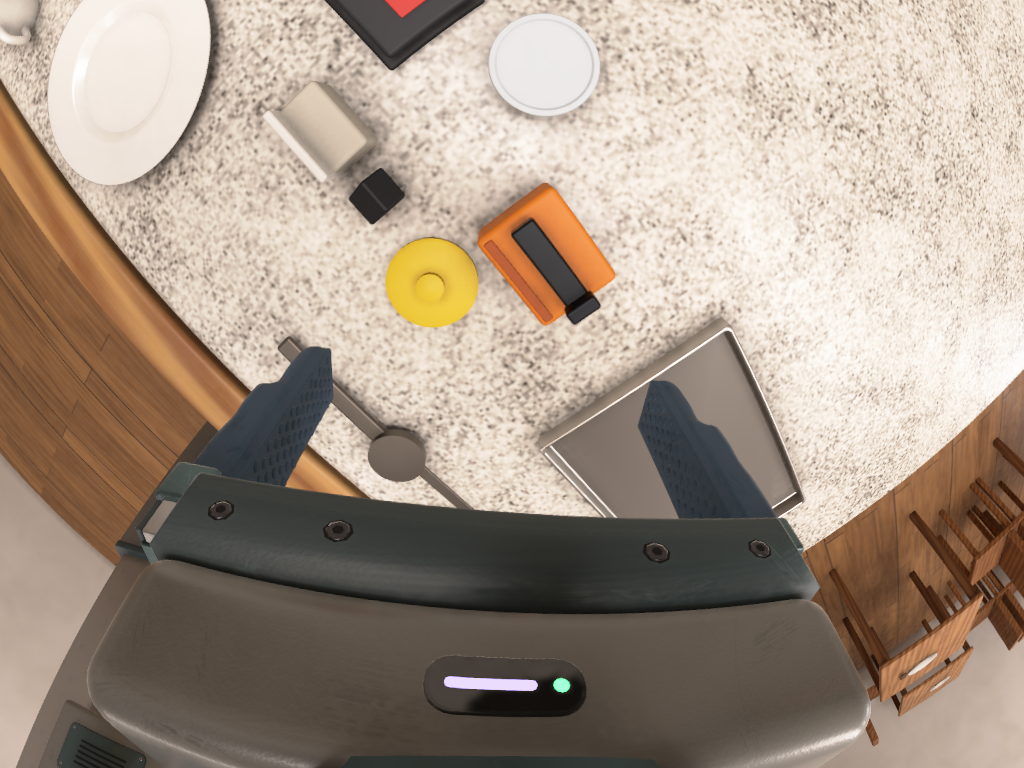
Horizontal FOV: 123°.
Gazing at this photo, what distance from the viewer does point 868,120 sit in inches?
14.90

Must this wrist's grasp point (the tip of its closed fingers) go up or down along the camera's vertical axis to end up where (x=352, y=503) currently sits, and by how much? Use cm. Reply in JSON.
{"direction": "down", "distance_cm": 1.8}

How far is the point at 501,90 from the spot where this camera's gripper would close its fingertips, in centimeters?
29.7

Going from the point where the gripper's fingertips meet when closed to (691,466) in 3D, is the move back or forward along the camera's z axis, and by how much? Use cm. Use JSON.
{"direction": "back", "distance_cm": 4.0}

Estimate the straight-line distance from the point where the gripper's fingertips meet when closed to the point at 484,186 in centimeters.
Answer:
32.1

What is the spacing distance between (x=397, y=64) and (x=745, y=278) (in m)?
0.418

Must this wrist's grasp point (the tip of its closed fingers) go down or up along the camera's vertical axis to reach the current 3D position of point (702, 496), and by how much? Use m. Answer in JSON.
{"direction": "down", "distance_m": 0.028}

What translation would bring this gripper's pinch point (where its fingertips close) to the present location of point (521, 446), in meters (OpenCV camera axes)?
(0.019, 0.074, 0.408)

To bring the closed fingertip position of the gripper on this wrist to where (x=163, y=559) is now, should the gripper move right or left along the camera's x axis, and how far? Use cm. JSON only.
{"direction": "left", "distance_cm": 4.7}

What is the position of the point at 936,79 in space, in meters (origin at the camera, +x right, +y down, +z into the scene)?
(0.535, -0.383, 0.338)

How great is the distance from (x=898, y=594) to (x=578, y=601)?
423.3 centimetres

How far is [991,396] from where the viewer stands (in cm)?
58.3

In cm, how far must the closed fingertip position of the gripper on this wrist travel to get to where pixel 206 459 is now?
9.6

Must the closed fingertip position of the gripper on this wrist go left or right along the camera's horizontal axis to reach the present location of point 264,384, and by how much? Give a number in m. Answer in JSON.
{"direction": "left", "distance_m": 0.064}

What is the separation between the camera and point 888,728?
2.654 metres

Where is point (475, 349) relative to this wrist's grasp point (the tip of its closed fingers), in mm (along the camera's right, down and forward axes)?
(-31, -38, 343)

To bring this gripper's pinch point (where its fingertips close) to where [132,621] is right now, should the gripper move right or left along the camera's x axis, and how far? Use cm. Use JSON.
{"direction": "left", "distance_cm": 4.2}

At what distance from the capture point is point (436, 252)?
1.458 ft

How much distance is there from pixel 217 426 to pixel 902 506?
10.145ft

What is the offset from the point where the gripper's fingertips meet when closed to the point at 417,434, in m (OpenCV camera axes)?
(-0.105, 0.058, 0.394)
